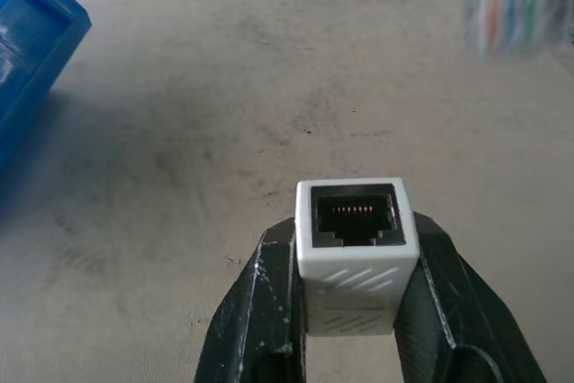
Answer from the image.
In this image, is the white coupler narrower than 1 cm? Return a boolean.

False

What depth would a depth sensor at the camera report for the white coupler in cm? No need to be exact.

Approximately 7 cm.

Need to know how long the white coupler is before moving on. Answer in cm. No need to be exact.

Roughly 3 cm at its longest.

